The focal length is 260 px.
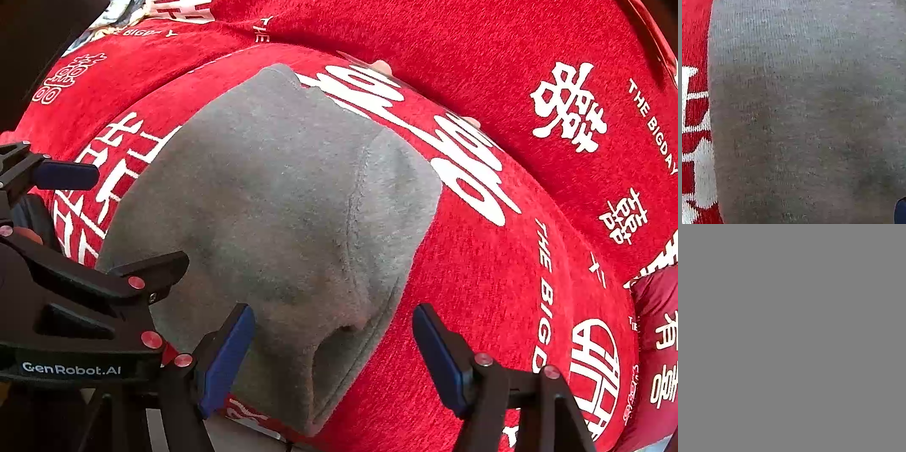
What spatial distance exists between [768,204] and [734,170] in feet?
0.080

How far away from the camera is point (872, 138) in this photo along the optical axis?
0.440ft

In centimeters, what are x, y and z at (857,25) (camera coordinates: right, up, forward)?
(4.2, 5.7, 16.5)

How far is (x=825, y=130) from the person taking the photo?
134 mm

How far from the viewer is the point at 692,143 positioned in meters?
0.178

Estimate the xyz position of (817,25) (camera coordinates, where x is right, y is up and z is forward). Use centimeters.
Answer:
(1.5, 5.6, 16.3)

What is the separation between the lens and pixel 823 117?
0.446 feet

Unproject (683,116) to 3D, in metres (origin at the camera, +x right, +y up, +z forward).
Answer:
(-0.082, -0.003, 0.184)

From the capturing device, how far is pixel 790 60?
0.488 ft

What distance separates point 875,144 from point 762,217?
69mm

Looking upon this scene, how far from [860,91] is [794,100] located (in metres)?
0.037

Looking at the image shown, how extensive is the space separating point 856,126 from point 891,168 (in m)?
0.029

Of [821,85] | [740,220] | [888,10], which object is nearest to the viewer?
[740,220]

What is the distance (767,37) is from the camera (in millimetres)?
155

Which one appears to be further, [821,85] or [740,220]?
[821,85]

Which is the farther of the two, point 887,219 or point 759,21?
point 759,21

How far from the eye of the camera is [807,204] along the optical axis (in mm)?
120

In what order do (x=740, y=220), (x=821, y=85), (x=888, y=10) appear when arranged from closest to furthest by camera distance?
(x=740, y=220) → (x=821, y=85) → (x=888, y=10)

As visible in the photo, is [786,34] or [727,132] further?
[786,34]

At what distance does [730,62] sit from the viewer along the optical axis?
14.9cm

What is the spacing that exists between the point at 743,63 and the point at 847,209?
0.319 ft

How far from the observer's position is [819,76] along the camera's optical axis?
0.478ft

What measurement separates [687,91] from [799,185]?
0.120 m
